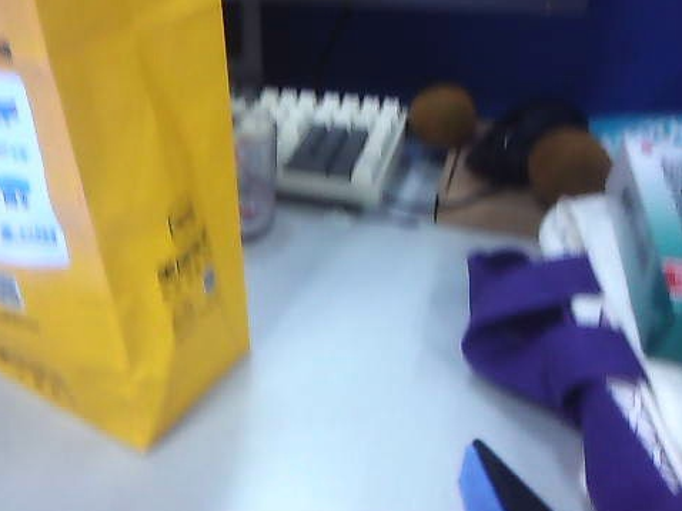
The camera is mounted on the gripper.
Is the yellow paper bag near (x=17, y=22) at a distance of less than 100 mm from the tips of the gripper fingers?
no
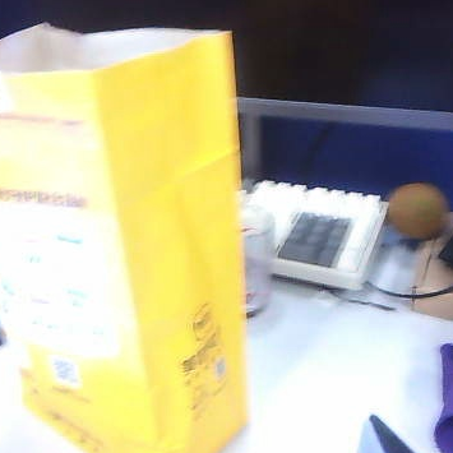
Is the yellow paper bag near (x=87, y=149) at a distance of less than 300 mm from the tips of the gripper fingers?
yes
